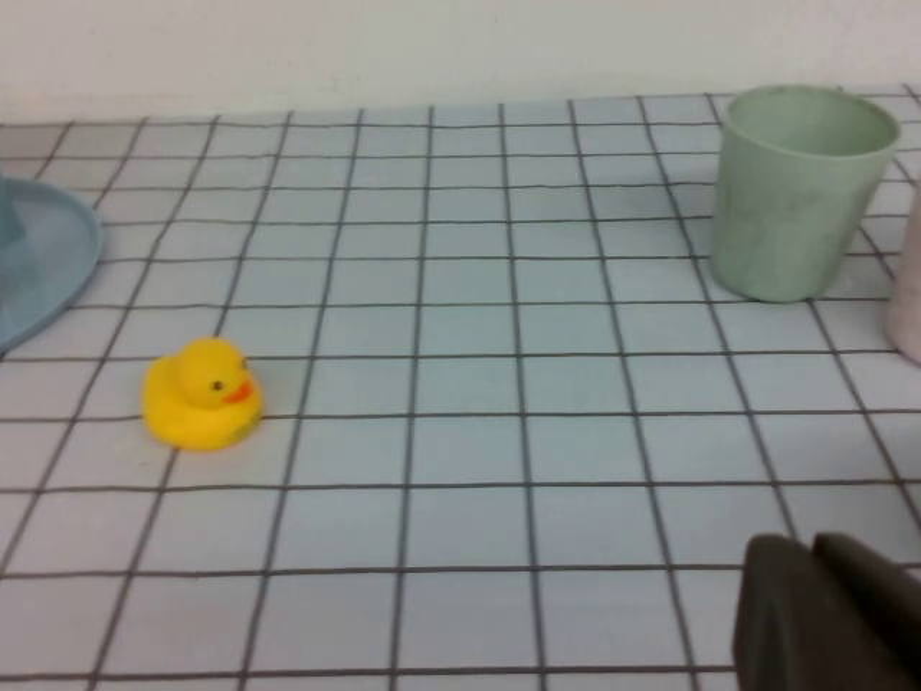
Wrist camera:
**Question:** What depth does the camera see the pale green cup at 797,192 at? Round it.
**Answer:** 36 cm or so.

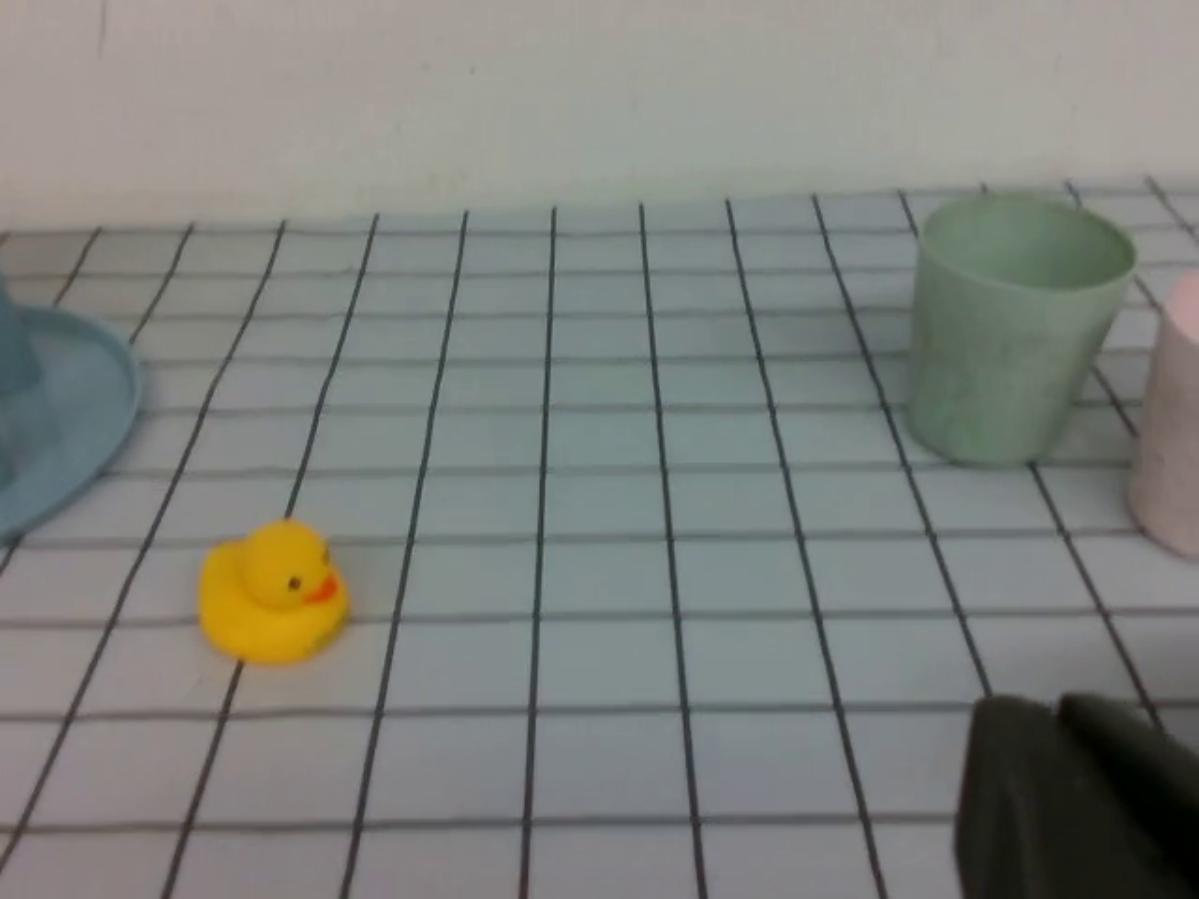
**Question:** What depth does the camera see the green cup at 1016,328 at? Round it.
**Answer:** 37 cm or so.

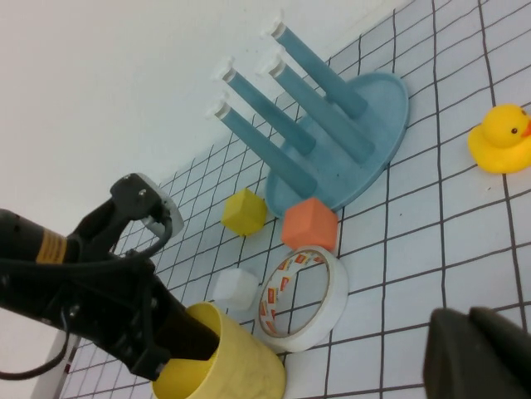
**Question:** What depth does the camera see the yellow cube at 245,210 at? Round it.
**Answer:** 47 cm or so.

